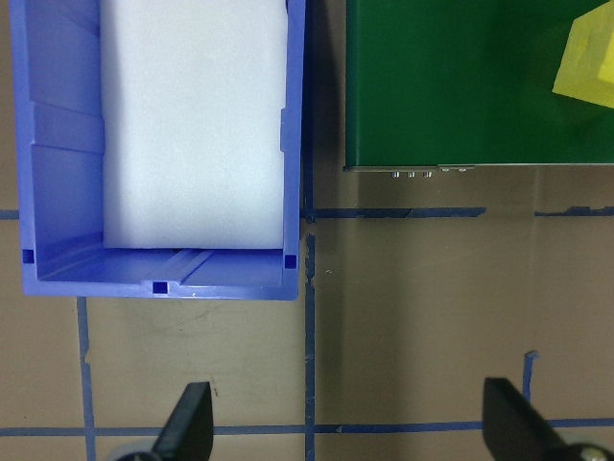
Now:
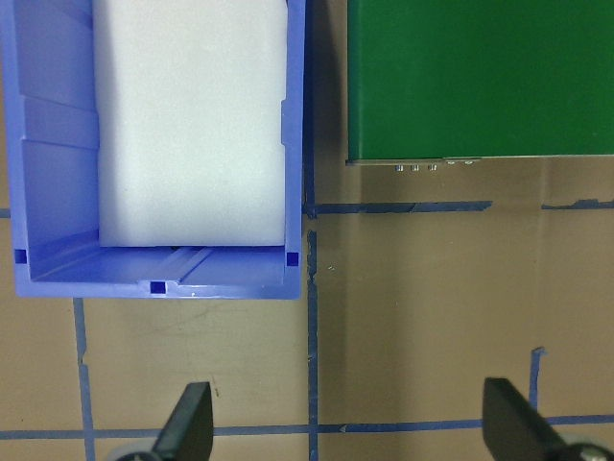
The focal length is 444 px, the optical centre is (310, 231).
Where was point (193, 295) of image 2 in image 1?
[194, 295]
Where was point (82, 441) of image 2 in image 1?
[83, 438]
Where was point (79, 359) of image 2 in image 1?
[81, 358]
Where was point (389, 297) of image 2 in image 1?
[386, 300]
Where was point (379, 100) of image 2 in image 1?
[376, 108]
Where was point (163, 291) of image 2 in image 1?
[165, 291]
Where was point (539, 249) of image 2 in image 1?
[532, 254]
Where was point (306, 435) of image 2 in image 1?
[303, 435]
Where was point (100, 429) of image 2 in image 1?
[101, 427]
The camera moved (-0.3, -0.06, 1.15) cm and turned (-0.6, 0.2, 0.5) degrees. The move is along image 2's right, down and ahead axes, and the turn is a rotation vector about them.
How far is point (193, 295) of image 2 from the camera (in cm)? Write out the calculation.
In image 1: (194, 295)
Lens distortion: small
Corrected for the turn = (194, 295) rotated by (0.6, -0.2, -0.5) degrees = (193, 291)
Disparity in y = 291 - 295 = -4 px, too small to triangulate
Depth ≈ 31.8 cm
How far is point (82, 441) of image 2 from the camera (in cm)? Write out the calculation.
In image 1: (83, 438)
Lens distortion: small
Corrected for the turn = (83, 438) rotated by (0.6, -0.2, -0.5) degrees = (84, 435)
Disparity in y = 435 - 441 = -6 px, too small to triangulate
Depth ≈ 48.9 cm
